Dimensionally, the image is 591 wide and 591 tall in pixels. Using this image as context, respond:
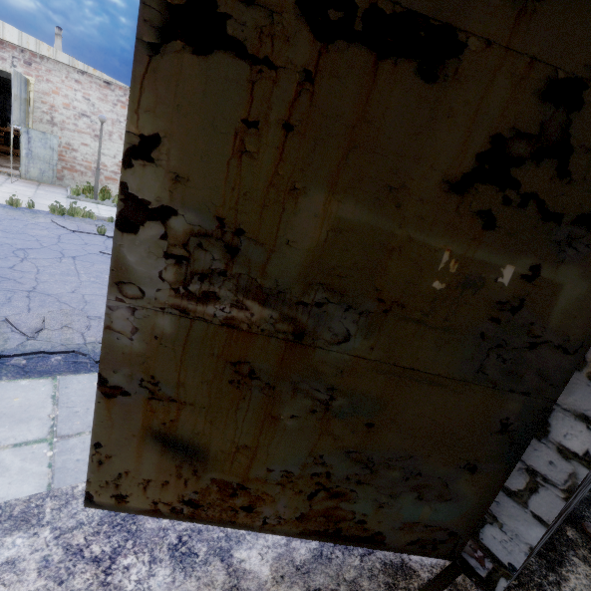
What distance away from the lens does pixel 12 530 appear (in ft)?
7.25

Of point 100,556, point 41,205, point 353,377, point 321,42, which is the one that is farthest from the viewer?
point 41,205

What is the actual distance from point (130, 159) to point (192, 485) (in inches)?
79.3

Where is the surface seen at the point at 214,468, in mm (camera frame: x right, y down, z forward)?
(-529, 1137, 2102)

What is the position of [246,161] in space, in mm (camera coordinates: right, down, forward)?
(-231, -636, 1509)

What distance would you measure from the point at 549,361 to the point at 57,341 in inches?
211

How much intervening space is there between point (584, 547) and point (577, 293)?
2.92 m

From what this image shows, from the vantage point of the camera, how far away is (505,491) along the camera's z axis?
2282 mm

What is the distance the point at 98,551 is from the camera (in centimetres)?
217

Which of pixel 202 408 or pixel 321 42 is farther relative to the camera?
pixel 202 408

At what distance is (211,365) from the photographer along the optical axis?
1851mm

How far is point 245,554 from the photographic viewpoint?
232cm

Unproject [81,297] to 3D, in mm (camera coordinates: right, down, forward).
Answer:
(-3782, 30, 5618)

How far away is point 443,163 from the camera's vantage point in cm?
156

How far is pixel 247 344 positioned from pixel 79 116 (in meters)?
17.6

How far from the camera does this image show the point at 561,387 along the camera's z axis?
2040 mm

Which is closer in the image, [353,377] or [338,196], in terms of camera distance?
[338,196]

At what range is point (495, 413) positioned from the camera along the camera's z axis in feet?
6.82

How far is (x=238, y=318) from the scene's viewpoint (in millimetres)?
1765

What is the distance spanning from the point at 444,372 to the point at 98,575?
99.3 inches

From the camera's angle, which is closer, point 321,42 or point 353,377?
point 321,42

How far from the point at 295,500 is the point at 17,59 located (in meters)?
18.5

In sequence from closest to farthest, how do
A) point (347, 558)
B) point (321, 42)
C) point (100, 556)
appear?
point (321, 42) < point (100, 556) < point (347, 558)
